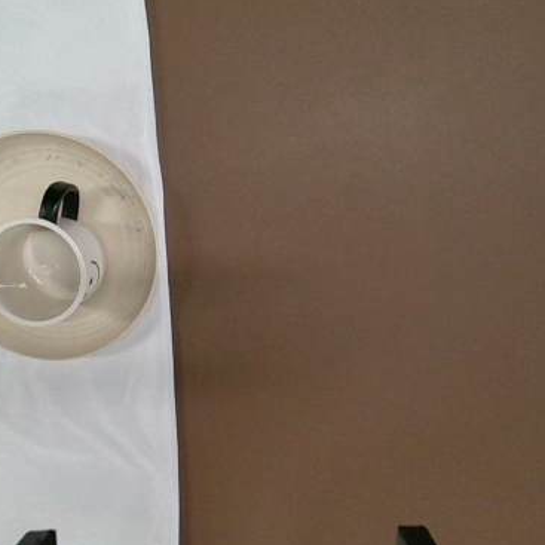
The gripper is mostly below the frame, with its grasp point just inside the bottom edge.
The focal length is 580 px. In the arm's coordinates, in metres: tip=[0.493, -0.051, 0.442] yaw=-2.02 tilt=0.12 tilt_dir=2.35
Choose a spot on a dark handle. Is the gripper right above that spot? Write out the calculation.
Dark handle: at (60, 201)
Where the gripper would land: (269, 286)
Offset right in the image ≈ -0.185 m
Offset up in the image ≈ 0.091 m
Image right, in the arm's axes = (cos(yaw), sin(yaw)) = (cos(-2.02), sin(-2.02)) = (-0.434, -0.901)
Image up, in the arm's axes = (-sin(yaw), cos(yaw)) = (0.901, -0.434)
Move = offset right · image right + offset up · image up = -0.185 · (-0.434, -0.901) + 0.091 · (0.901, -0.434) = (0.162, 0.127) m
Goal = tip + move = (0.493, -0.051) + (0.162, 0.127) = (0.655, 0.076) m
Length of the move = √(0.162² + 0.127²) = 0.206 m
Lined up (within 0.02 m)? 0.206 ≥ 0.02, so no
